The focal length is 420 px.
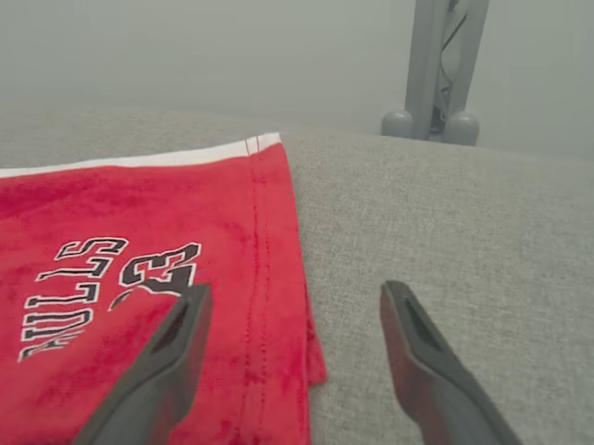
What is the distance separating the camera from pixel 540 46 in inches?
17.52

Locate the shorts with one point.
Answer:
(3, 318)

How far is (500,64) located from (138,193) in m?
0.44

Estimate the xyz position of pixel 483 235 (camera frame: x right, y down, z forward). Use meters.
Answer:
(0.077, 0.005, 0.174)

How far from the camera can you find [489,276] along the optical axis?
0.15 meters

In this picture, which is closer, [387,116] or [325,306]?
[325,306]

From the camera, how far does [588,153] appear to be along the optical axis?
0.49 meters

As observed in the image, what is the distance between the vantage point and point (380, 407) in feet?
0.39

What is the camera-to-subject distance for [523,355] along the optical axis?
12.9cm

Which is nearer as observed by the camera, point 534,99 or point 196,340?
point 196,340

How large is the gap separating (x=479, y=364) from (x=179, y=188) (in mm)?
137

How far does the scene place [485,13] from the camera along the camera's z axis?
445mm

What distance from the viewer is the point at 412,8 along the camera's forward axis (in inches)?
18.08

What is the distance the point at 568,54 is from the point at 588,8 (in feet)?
0.14

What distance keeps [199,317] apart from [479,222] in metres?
0.14

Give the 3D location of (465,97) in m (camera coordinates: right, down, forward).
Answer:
(0.196, -0.146, 0.503)

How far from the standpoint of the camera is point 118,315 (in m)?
0.14

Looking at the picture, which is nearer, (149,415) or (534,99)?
(149,415)
